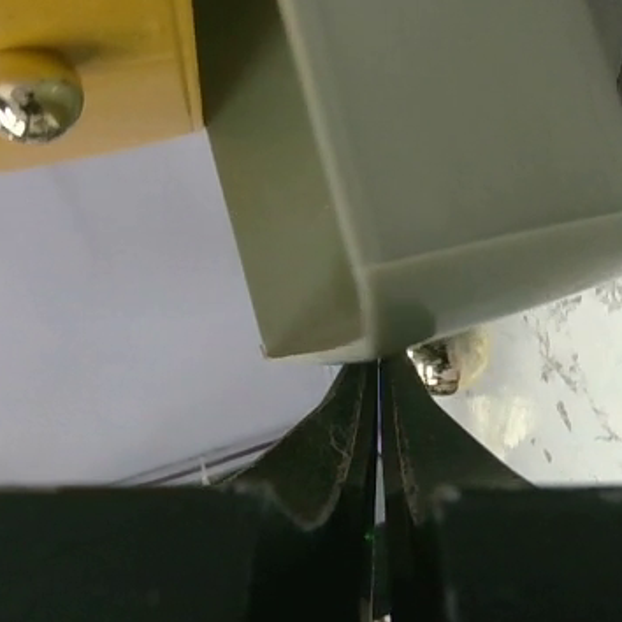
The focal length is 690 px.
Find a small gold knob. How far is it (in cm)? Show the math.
Position in the image: (27, 88)
Edges: (28, 50), (28, 143)
Size in pixels = 143 - 50 = 93 px
True size: about 2.1 cm
Depth = focal length * true size / size in pixels = 690 * 2.1 / 93 = 15.6 cm
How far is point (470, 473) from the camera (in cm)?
8.0
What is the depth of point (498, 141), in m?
0.112
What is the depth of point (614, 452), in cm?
22.7
